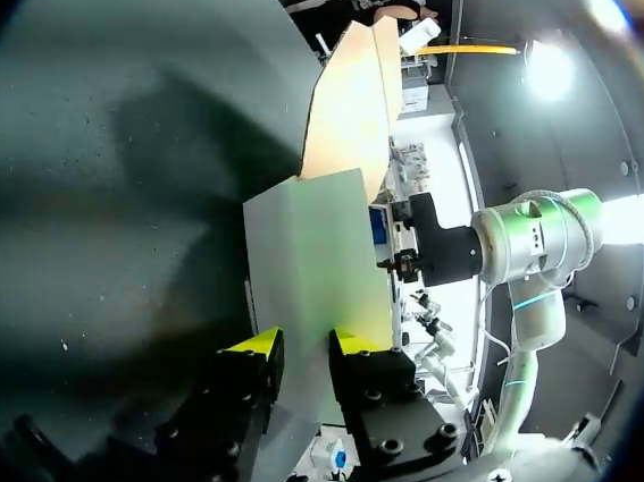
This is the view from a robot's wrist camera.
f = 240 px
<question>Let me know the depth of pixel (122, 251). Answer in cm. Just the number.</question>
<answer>6.7</answer>
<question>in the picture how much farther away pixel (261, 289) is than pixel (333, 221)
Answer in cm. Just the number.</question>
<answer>2.1</answer>
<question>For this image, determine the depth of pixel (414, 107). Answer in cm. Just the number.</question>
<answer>389.5</answer>
